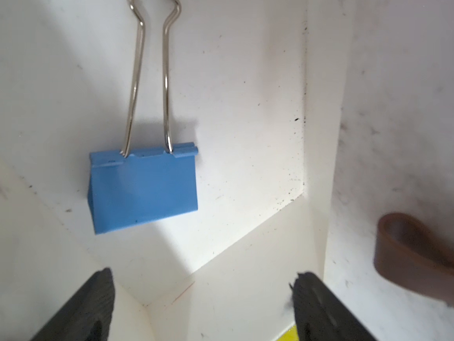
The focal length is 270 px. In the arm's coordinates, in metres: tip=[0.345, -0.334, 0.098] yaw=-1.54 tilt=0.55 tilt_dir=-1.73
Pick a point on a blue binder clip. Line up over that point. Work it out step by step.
Blue binder clip: pixel (143, 183)
Where the gripper would land: (155, 195)
Offset right in the picture ≈ -0.005 m
Offset up in the picture ≈ 0.007 m
Picture right, in the arm's axes = (cos(yaw), sin(yaw)) = (cos(-1.54), sin(-1.54)) = (0.031, -1.000)
Picture up, in the arm's axes = (-sin(yaw), cos(yaw)) = (1.000, 0.031)
Move = offset right × picture right + offset up × picture up = -0.005 × (0.031, -1.000) + 0.007 × (1.000, 0.031) = (0.007, 0.005) m
Goal = tip + move = (0.345, -0.334) + (0.007, 0.005) = (0.352, -0.329) m
Length of the move = √(0.007² + 0.005²) = 0.009 m
Lined up before moving (within 0.02 m)? 0.009 < 0.02, so yes
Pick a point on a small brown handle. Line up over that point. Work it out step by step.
Small brown handle: pixel (413, 260)
Where the gripper would land: (155, 195)
Offset right in the picture ≈ 0.043 m
Offset up in the picture ≈ 0.028 m, after correcting for the viewing angle (in raw pixels, the point is below the landing spot)
Picture right, in the arm's axes = (cos(yaw), sin(yaw)) = (cos(-1.54), sin(-1.54)) = (0.031, -1.000)
Picture up, in the arm's axes = (-sin(yaw), cos(yaw)) = (1.000, 0.031)
Move = offset right × picture right + offset up × picture up = 0.043 × (0.031, -1.000) + 0.028 × (1.000, 0.031) = (0.029, -0.042) m
Goal = tip + move = (0.345, -0.334) + (0.029, -0.042) = (0.374, -0.376) m
Length of the move = √(0.029² + (-0.042)²) = 0.051 m
Lined up before moving (within 0.02 m)? 0.051 ≥ 0.02, so no
